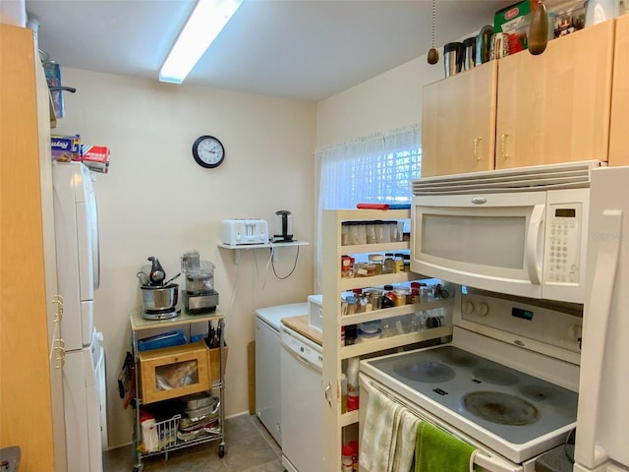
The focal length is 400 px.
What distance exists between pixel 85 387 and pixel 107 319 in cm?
86

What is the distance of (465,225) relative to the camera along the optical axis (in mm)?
1579

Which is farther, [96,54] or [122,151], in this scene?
[122,151]

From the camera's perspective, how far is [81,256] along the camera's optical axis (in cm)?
187

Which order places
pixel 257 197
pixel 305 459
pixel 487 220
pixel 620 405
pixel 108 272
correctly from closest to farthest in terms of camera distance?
pixel 620 405 → pixel 487 220 → pixel 305 459 → pixel 108 272 → pixel 257 197

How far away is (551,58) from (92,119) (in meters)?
2.62

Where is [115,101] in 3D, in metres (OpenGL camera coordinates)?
(-1.35, 0.91, -2.69)

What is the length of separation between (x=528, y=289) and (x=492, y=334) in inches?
20.9

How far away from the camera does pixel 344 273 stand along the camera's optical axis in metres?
1.71

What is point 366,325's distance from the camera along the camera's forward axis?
185 centimetres

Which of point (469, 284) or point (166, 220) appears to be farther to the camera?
point (166, 220)

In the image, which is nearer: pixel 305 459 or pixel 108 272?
pixel 305 459

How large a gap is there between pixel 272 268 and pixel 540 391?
221cm

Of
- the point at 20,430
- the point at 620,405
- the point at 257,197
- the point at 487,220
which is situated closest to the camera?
the point at 620,405

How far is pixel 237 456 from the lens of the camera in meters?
2.71

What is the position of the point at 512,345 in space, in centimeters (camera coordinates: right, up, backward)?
(85, -47, -170)

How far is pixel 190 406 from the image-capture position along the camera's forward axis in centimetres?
269

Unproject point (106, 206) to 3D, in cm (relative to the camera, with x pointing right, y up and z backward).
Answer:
(-142, 20, -270)

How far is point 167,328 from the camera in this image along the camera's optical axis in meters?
2.93

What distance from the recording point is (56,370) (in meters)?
1.52

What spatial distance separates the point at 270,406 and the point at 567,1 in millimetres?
2803

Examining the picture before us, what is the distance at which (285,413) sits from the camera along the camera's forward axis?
2.50m

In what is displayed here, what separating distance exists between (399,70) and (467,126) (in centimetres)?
111
